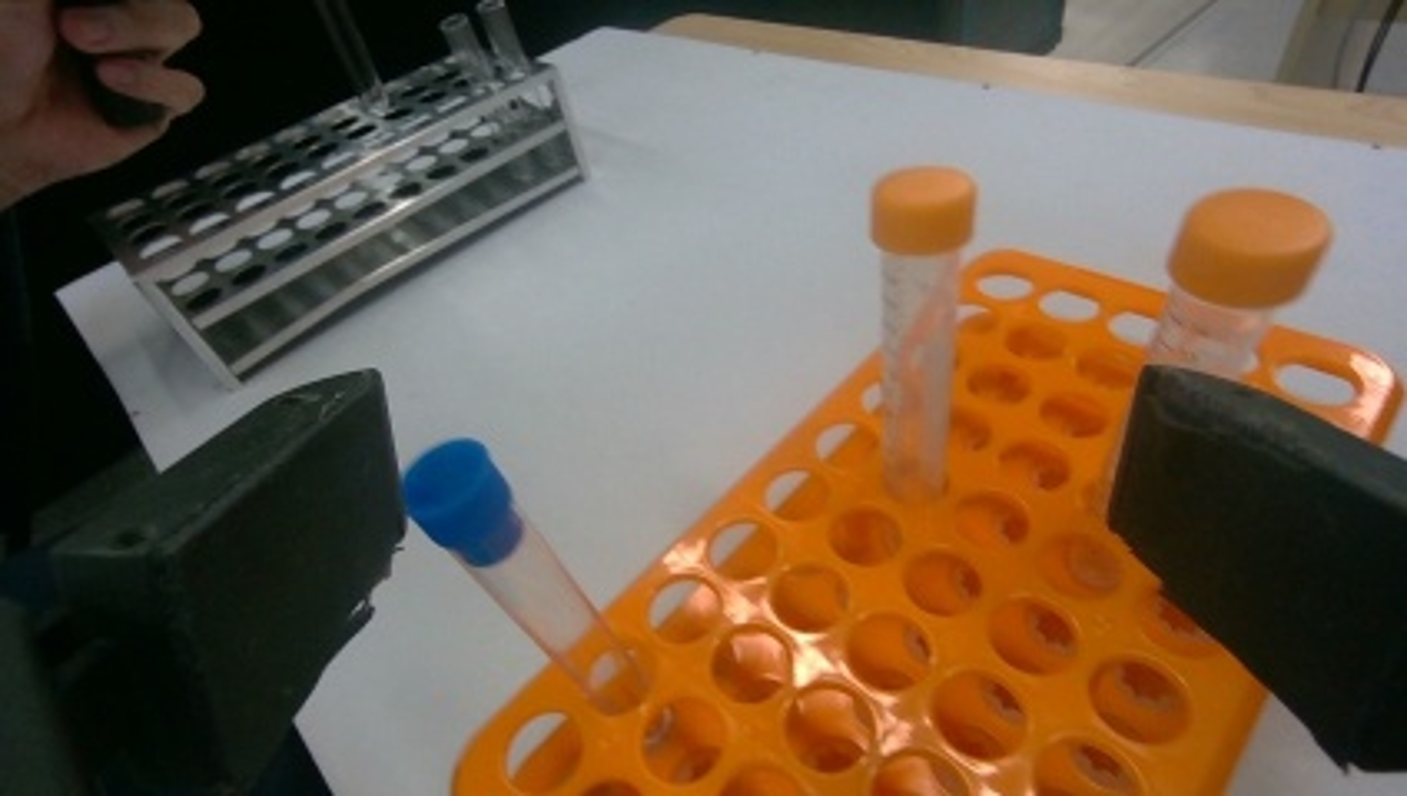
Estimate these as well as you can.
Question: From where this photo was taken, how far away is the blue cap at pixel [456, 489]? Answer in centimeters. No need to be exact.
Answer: roughly 11 cm

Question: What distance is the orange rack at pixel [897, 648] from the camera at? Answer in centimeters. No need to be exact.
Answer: roughly 16 cm

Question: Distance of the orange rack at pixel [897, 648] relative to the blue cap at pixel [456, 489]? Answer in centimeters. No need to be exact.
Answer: roughly 11 cm

